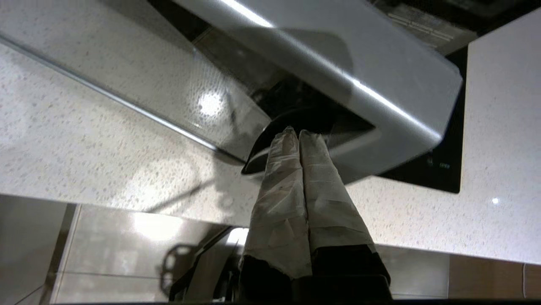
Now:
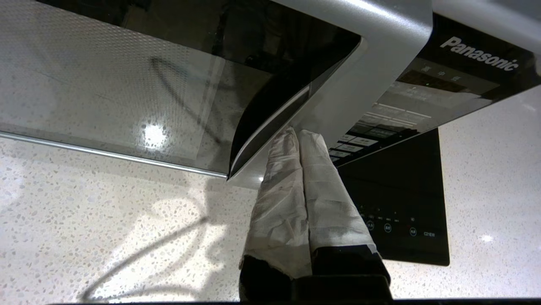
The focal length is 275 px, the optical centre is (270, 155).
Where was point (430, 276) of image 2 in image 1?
[440, 201]
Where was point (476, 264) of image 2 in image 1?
[483, 196]
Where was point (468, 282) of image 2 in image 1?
[474, 210]
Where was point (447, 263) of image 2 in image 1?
[457, 192]
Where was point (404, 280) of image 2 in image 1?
[417, 202]
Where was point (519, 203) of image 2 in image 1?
[534, 147]
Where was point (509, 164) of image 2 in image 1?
[532, 109]
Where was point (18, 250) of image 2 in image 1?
[104, 144]
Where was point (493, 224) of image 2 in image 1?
[505, 163]
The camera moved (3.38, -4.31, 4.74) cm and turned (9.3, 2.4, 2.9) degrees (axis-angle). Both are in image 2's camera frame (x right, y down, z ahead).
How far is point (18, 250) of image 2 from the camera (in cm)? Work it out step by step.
Match in image 1: (104, 144)
Lens distortion: small
Corrected for the turn = (104, 144) rotated by (-9.3, -2.4, -2.9) degrees = (87, 198)
Parallax in x = 87 - 18 = 69 px
Pixels from centre = 87 - 270 = -183 px
Depth = (focal length * move right - pixels from centre * move ahead) / parallax = (275 * 3.38 - (-183) * 4.74) / 69 = (929.5 - (-867.42)) / 69 = 1796.92 / 69 = 26.0 cm
